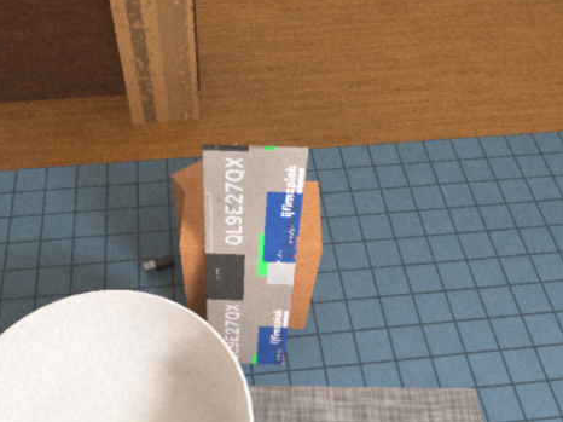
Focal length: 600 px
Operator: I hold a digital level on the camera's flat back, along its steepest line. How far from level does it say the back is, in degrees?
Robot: 37
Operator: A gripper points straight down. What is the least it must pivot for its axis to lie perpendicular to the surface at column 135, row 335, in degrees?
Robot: 79
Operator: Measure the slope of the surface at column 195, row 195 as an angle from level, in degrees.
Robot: 0
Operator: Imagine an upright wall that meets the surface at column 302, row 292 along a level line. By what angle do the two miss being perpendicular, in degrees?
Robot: 90
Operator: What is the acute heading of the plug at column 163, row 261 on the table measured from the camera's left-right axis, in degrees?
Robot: 22
